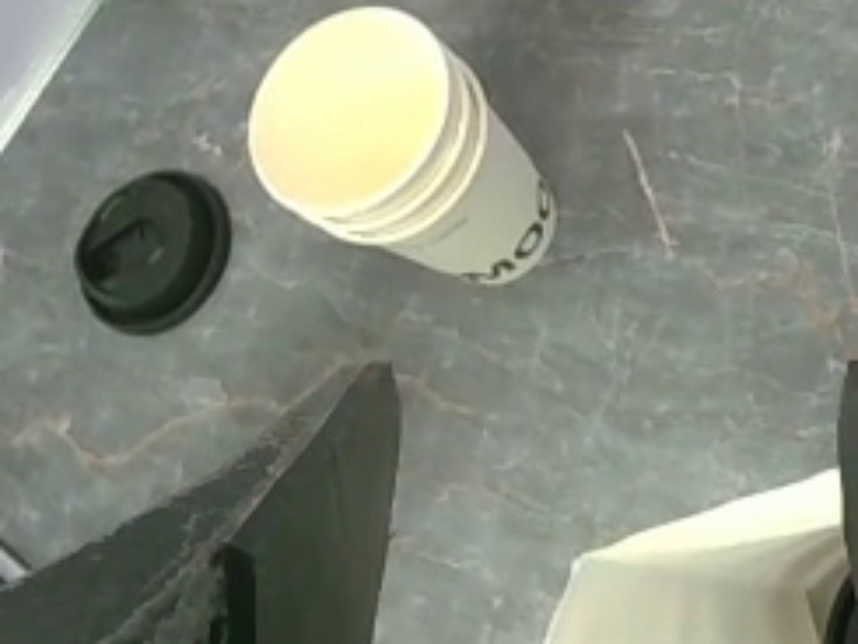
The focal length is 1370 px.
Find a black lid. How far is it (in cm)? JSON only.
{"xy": [155, 243], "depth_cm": 70.9}
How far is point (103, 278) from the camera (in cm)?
71.5
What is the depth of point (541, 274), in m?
0.646
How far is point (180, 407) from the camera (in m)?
0.689
